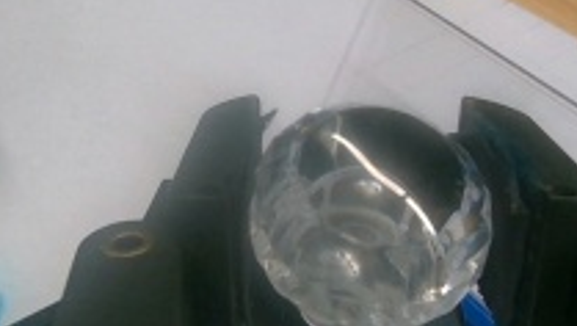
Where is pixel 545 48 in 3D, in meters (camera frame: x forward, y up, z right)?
(0.380, 0.075, 0.167)

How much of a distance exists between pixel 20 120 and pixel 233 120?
24.5cm

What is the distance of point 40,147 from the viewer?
296mm

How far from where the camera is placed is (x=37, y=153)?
29.3 centimetres

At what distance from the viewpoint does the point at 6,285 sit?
0.796 ft

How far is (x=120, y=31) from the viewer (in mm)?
367

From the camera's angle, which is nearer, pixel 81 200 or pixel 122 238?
pixel 122 238

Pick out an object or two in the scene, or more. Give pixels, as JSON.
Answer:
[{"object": "stamp", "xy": [368, 200]}]

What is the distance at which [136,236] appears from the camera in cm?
7.6

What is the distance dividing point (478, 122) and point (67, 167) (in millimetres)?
235

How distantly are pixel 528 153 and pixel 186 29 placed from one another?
0.31 meters

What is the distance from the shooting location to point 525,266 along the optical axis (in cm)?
8.1

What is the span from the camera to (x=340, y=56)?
1.184 ft

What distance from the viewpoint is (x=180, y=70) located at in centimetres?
34.4

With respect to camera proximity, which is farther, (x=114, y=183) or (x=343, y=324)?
(x=114, y=183)

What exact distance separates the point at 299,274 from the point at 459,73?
16.5cm

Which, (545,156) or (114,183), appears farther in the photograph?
(114,183)

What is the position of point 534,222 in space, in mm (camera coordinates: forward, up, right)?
(78, -8, 32)
